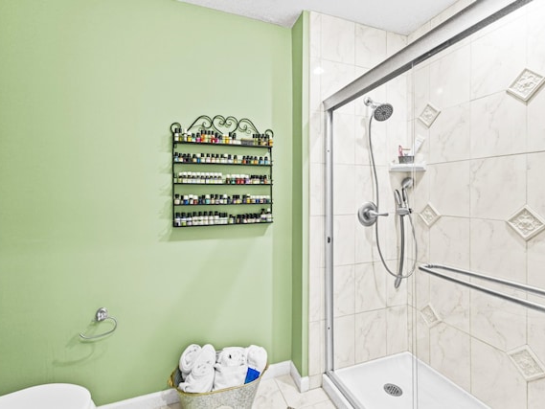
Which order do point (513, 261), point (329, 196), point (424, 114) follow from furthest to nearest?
point (329, 196), point (424, 114), point (513, 261)

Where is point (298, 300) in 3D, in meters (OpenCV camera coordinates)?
(0.17, 0.61, 1.80)

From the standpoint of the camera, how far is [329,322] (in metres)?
1.78

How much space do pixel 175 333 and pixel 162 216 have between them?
0.69m

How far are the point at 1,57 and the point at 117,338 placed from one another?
59.6 inches

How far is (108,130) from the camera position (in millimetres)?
1527

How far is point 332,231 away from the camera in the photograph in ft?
5.73

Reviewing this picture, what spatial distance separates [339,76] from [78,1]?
150cm

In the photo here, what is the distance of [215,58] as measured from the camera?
1.71 meters

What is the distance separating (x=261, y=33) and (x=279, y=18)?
14 centimetres

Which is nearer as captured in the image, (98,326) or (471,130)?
(471,130)

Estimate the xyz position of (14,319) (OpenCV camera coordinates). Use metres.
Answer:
(-1.26, 0.56, 1.40)

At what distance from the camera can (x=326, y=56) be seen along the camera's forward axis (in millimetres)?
1786

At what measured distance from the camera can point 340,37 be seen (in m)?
1.82

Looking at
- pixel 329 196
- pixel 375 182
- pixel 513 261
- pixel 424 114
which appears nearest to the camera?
pixel 513 261

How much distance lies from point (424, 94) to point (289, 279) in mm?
1314

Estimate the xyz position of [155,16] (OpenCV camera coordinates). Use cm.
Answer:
(-66, -106, 160)

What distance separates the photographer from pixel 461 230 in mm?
1065

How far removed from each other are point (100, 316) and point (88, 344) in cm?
16

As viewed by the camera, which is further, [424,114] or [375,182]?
[375,182]

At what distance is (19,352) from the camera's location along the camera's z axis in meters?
1.41

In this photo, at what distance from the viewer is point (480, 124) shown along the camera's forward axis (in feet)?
3.24
